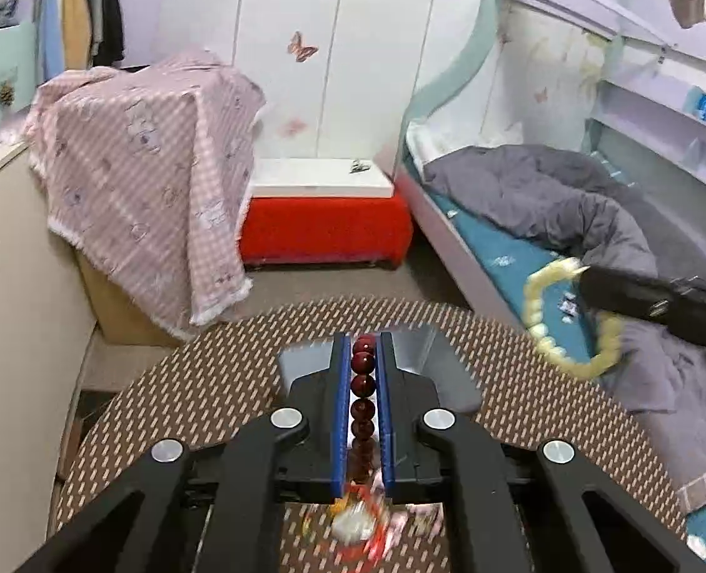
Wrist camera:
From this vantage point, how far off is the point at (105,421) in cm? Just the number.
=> 27.7
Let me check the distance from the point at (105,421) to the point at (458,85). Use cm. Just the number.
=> 174.5
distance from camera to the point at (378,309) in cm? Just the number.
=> 44.7
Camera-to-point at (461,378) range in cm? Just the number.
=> 29.4
